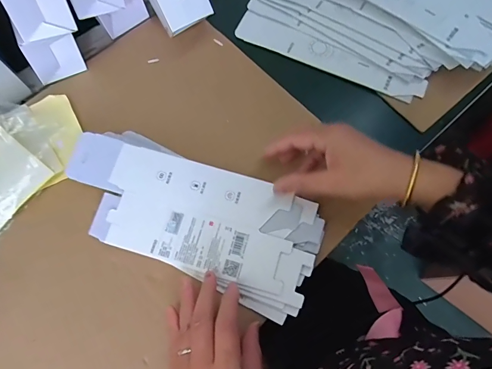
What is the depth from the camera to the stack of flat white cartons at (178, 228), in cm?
39.5
